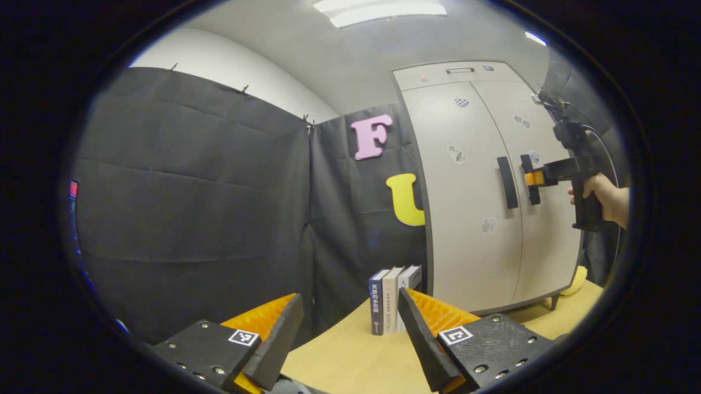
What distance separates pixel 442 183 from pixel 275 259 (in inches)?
33.97

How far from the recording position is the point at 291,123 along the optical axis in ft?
4.013

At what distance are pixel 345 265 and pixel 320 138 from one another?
1021 mm

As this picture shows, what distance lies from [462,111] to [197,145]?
1026mm

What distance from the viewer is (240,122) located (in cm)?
82.4

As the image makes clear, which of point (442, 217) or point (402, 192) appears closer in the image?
point (442, 217)

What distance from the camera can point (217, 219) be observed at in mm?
656

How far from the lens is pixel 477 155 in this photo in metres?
0.416

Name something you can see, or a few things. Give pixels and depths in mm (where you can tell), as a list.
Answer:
- wooden table (349, 364)
- cabinet (473, 211): 412 mm

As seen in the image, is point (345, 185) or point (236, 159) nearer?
point (236, 159)

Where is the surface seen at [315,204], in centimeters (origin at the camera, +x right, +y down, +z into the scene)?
(-23.0, 5.2, 120.9)

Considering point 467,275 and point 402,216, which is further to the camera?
point 402,216

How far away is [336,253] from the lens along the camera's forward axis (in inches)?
44.68

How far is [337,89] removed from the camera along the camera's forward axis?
2232 mm

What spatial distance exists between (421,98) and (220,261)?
104.6cm

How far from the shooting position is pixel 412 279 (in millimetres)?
589

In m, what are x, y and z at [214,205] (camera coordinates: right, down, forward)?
(-0.584, 0.039, 0.656)

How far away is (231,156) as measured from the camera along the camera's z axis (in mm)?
762
